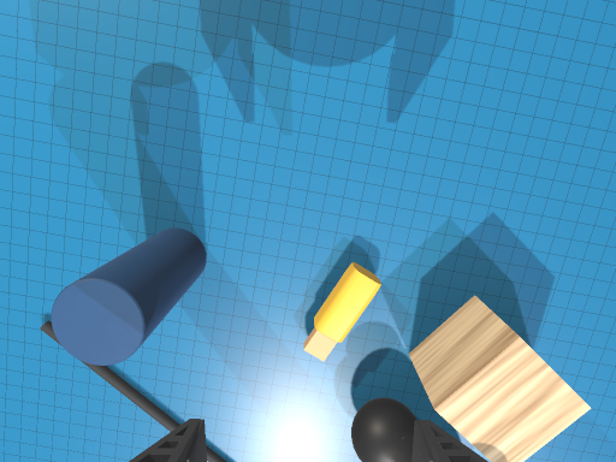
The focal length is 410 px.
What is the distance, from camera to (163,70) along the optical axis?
0.213m

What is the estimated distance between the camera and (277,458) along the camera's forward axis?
0.262 meters

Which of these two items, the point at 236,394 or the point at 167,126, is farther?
the point at 236,394

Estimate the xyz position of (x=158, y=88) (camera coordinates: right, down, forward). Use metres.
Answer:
(-0.079, -0.075, 0.215)

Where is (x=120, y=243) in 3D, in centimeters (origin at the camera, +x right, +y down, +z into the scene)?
(-10.7, 0.7, 23.3)

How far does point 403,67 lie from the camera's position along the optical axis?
21.2cm

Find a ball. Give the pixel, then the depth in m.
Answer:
(383, 431), 0.218 m

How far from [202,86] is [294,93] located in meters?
0.048

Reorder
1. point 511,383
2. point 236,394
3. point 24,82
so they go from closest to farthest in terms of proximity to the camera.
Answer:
point 511,383 → point 24,82 → point 236,394

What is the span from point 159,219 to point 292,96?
100 millimetres

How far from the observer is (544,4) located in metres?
0.205

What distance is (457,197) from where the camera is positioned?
22.6 cm

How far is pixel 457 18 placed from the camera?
0.678 ft

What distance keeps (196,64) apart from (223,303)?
0.133 meters

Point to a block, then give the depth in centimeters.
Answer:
(493,385), 19.1 centimeters

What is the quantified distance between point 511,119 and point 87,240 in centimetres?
24.3

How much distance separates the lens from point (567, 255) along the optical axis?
232 mm

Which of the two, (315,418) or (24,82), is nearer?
(24,82)

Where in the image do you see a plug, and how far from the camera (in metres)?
(342, 309), 0.221 metres

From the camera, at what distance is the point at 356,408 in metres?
0.254

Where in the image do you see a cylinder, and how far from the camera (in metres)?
(126, 297), 0.144 metres
